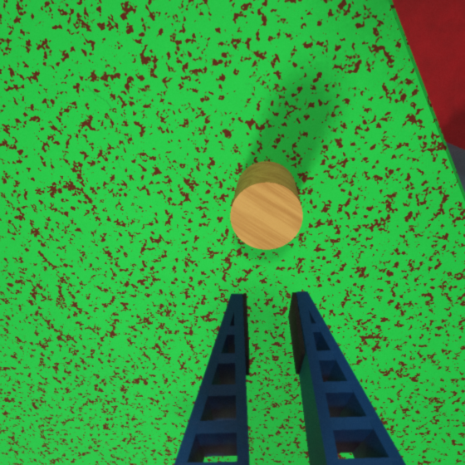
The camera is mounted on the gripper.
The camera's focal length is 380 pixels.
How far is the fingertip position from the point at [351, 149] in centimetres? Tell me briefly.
Straight-line range from the fingertips to the point at [351, 149]: 9.9 cm.

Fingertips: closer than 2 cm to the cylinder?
no

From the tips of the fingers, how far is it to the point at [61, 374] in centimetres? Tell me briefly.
The point at [61, 374] is located 20.3 cm from the end effector's fingertips.

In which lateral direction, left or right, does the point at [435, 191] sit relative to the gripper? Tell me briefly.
For alignment with the point at [435, 191], the direction of travel is right.

